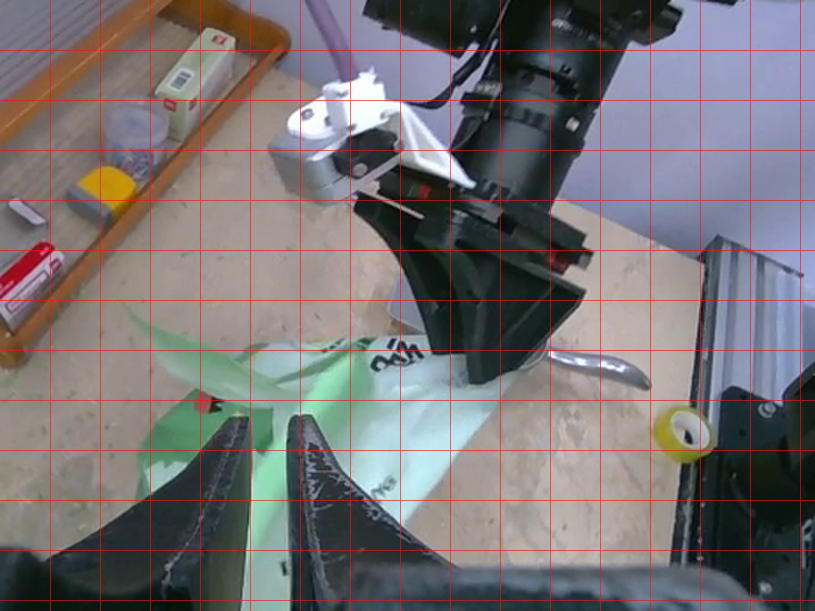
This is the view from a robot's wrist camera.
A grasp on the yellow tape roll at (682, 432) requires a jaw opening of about 2 inches.
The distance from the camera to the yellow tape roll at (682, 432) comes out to 24 inches.
